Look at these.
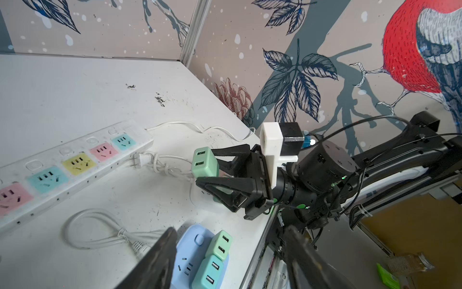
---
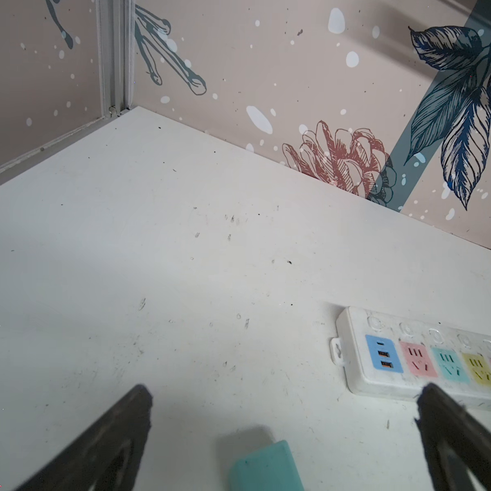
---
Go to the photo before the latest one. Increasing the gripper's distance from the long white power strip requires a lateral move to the right.
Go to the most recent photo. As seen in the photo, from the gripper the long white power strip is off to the right.
